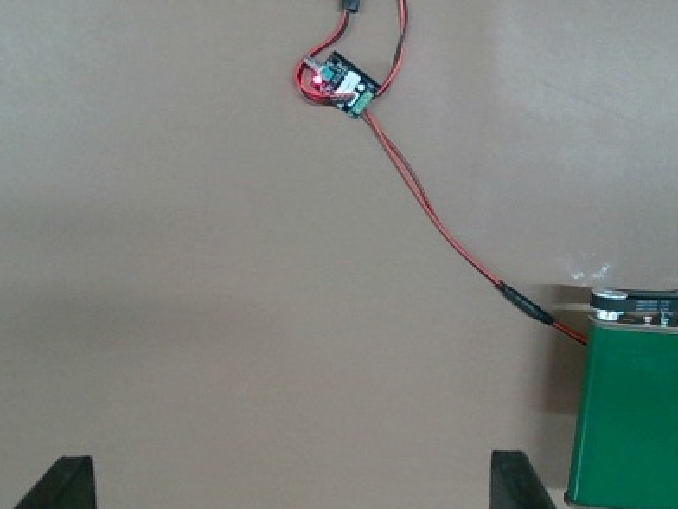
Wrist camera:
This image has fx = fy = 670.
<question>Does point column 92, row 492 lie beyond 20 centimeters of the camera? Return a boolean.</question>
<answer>false</answer>
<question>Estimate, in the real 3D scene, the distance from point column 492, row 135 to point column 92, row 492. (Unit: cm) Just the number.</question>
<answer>47.9</answer>
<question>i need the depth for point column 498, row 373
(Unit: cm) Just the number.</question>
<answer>60.6</answer>
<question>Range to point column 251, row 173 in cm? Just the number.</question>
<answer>57.0</answer>
